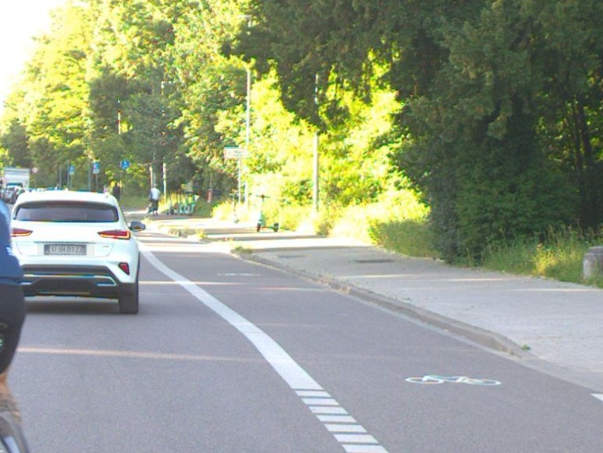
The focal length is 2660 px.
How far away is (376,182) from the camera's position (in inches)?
3059

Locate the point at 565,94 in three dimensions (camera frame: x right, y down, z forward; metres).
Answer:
(5.32, -2.65, 54.05)

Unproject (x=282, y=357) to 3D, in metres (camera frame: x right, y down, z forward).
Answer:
(-0.18, 1.20, 24.64)

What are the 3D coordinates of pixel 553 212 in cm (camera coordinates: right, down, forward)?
(444, -24, 4726)

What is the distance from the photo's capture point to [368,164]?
256 feet

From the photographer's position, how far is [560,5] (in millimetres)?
43728

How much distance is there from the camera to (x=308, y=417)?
18.3m

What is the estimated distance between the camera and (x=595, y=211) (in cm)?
4802

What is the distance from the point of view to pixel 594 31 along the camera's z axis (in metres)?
44.0

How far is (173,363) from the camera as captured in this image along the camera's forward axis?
23.3m

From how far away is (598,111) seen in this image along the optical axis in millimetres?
54539

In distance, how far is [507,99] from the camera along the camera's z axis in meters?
44.3
